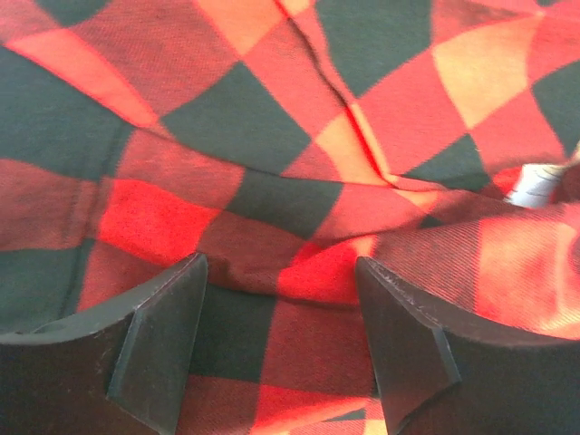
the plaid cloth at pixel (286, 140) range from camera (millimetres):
142
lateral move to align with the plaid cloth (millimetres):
right 3
